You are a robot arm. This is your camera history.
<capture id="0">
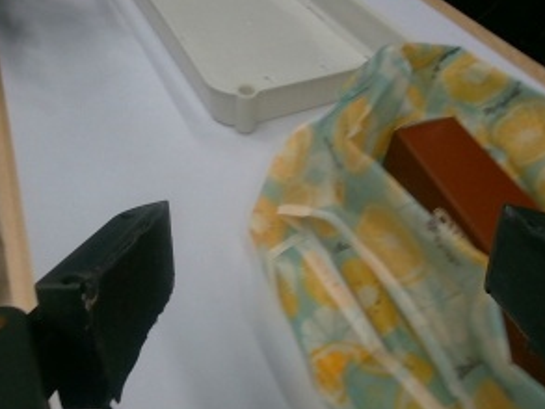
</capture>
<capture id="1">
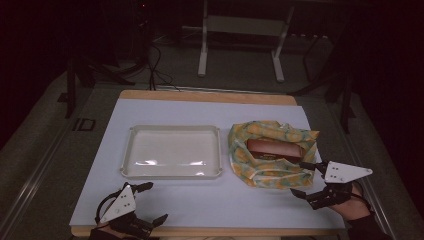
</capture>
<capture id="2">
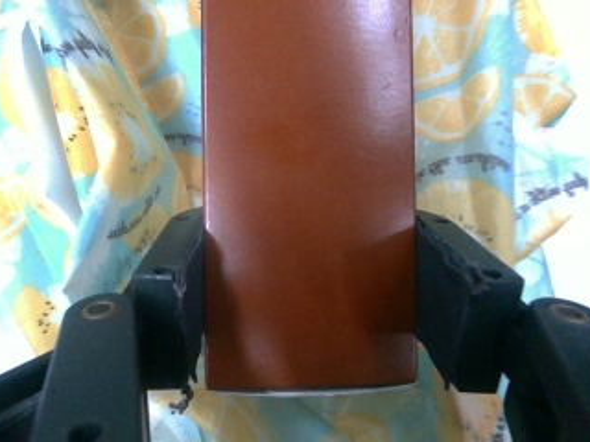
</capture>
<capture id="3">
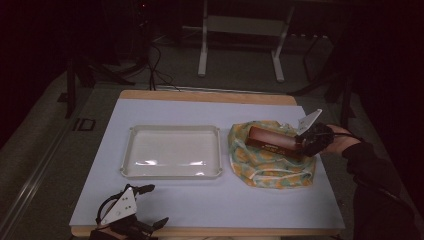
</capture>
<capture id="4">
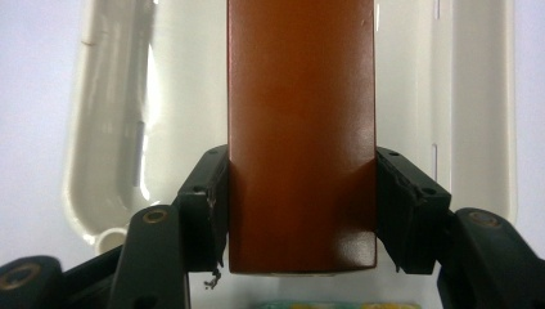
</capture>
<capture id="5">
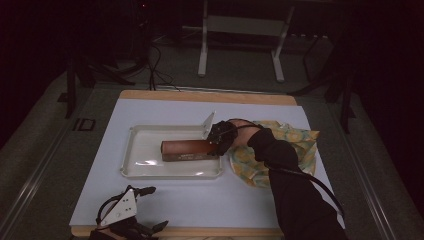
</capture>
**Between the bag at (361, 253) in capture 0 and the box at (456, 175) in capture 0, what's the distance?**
Around 3.0 in.

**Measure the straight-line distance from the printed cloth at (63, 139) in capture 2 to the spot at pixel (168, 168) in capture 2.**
Around 1.9 in.

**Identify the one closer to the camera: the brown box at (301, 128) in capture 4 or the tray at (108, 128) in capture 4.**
The brown box.

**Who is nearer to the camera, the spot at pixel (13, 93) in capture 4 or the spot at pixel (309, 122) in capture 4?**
The spot at pixel (309, 122) in capture 4.

